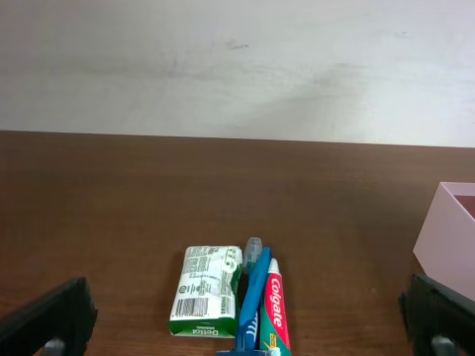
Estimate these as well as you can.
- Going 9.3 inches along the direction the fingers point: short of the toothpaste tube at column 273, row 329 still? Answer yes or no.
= No
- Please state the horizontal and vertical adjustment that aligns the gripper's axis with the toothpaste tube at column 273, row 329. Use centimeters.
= right 1.7, then down 14.4
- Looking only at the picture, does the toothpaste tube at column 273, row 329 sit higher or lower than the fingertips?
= Lower
